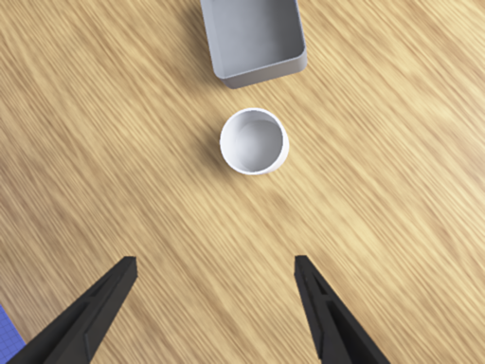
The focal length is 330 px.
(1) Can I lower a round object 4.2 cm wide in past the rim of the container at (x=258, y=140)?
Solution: yes
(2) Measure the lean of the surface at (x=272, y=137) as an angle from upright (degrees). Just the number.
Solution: 90
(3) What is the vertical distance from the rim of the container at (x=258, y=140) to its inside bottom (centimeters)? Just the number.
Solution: 5.8
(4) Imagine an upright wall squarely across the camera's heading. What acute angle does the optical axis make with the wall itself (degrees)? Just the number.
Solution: 13
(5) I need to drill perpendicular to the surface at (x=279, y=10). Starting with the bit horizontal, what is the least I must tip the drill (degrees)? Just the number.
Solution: 90
